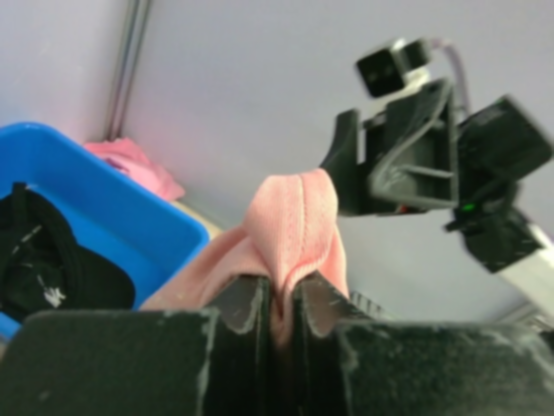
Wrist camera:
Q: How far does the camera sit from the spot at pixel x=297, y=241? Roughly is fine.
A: approx. 11 centimeters
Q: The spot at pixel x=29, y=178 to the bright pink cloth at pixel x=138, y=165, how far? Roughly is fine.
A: approx. 20 centimeters
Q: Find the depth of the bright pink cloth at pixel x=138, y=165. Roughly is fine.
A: approx. 76 centimeters
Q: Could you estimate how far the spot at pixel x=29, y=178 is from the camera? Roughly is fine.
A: approx. 64 centimeters
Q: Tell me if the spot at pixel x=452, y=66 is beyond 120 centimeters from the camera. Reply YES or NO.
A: NO
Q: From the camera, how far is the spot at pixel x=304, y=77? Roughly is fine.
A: approx. 64 centimeters
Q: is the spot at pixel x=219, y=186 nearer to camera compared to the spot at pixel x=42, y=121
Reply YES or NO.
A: NO
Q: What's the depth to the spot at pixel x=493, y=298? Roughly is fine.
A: approx. 76 centimeters
